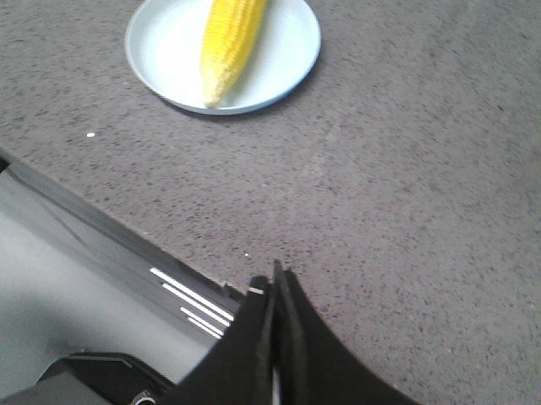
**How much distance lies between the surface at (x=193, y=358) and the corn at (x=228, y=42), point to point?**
Around 36.1 in, point to point.

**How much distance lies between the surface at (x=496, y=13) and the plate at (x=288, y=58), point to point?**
Around 9.4 in, point to point.

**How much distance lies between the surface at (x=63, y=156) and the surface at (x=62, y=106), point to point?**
Around 2.2 in, point to point.

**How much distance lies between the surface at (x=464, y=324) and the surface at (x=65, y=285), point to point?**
Around 43.8 in, point to point.

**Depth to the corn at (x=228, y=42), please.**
Close to 14.2 in.

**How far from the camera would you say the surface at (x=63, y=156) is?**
Somewhere near 14.1 in.

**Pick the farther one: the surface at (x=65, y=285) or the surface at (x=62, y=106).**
Looks like the surface at (x=65, y=285).

